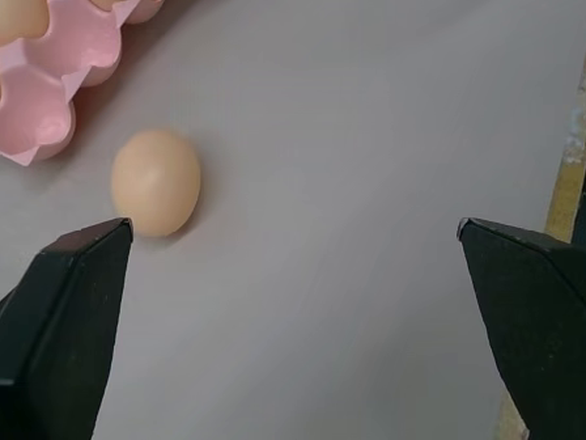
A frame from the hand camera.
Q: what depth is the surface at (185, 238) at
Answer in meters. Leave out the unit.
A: 0.224
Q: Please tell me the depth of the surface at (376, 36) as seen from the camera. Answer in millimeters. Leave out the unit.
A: 255
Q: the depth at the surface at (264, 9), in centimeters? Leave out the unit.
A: 27.3
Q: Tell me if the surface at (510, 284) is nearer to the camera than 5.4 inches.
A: yes
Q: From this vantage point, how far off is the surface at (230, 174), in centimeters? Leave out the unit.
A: 23.4
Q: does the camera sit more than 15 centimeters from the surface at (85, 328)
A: no
